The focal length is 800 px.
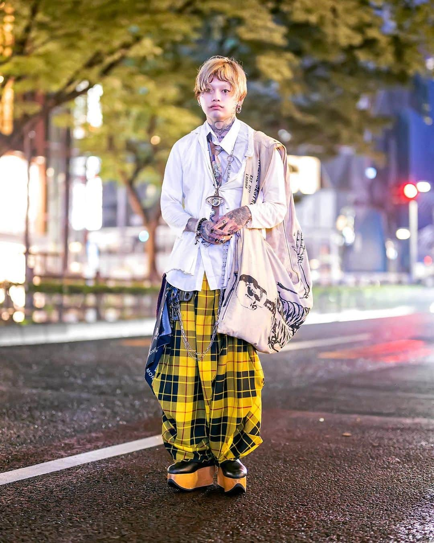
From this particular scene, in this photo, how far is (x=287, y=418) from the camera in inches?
238

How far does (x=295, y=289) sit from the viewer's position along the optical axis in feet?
12.4

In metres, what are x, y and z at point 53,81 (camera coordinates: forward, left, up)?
(15.64, 3.20, 3.73)

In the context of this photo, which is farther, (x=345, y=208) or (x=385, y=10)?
(x=345, y=208)

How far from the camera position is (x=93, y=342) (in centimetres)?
1329

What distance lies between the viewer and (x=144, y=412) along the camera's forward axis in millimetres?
6445

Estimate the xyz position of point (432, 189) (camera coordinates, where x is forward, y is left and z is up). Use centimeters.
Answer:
(6378, -1724, 656)

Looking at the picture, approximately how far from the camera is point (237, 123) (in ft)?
12.6

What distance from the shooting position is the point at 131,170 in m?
26.2

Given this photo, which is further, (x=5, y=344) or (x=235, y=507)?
(x=5, y=344)

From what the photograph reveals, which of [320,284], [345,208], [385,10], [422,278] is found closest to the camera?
[385,10]

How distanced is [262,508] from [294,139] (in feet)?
69.0

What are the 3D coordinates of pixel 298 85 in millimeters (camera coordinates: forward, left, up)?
(19953, -2042, 4652)

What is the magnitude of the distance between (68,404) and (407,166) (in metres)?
56.8

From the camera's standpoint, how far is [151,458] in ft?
14.9

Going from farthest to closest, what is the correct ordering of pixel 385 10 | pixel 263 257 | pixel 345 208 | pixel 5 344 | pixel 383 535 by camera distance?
pixel 345 208 > pixel 385 10 > pixel 5 344 > pixel 263 257 > pixel 383 535

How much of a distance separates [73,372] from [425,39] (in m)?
12.4

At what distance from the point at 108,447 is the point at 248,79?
16589mm

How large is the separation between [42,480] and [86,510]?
2.08 feet

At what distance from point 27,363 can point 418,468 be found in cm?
643

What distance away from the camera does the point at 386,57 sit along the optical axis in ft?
61.1

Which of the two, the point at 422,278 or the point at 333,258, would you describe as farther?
the point at 333,258

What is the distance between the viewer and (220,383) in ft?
12.1
